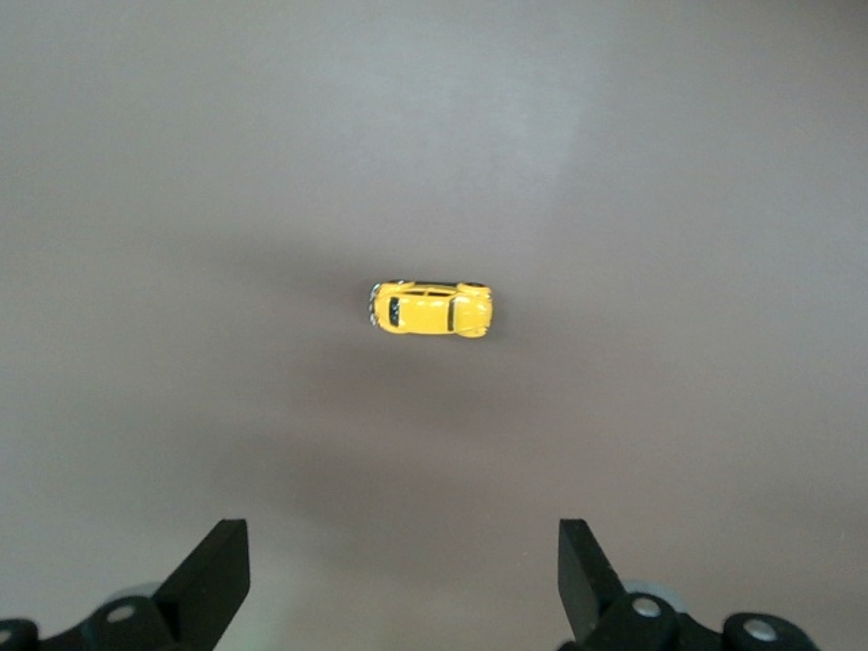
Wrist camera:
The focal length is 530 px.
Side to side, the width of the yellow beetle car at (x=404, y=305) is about 5 centimeters.
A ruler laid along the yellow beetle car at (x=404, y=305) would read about 11 centimeters.
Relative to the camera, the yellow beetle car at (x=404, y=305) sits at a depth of 45 centimeters.
